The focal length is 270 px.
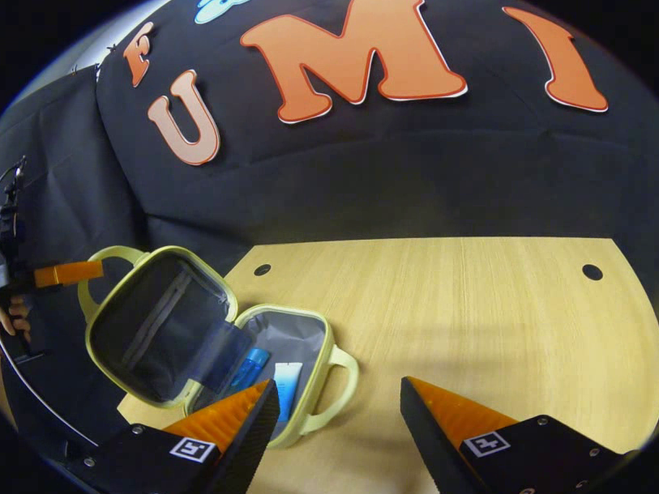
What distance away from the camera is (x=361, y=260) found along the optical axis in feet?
2.13

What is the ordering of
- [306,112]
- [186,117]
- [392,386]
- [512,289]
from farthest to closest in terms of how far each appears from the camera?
[186,117]
[306,112]
[512,289]
[392,386]

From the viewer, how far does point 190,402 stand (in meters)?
0.32

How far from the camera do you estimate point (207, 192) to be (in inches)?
29.02

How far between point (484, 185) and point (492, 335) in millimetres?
335

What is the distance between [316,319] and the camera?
1.402ft

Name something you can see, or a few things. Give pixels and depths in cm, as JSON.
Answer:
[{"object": "white-and-blue tube", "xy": [286, 382], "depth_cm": 38.2}, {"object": "blue bottle", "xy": [250, 367], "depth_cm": 41.0}, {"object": "table", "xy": [500, 322], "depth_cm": 36.1}, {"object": "suitcase", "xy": [200, 346], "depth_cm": 41.8}]

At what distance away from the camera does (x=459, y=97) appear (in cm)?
34.6

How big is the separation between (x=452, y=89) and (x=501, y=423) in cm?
50.0

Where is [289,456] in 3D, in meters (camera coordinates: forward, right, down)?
(0.261, -0.060, 0.343)

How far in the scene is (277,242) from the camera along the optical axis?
0.83 meters

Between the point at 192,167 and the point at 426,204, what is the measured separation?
0.65m

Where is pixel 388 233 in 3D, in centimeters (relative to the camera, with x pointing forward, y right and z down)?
(65.8, 15.1, -4.0)

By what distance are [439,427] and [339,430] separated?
0.990 feet

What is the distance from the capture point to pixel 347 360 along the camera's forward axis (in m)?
0.35

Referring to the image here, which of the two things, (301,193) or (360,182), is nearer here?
(360,182)

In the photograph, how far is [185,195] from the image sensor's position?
77.9 centimetres

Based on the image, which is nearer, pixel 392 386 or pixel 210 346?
pixel 392 386
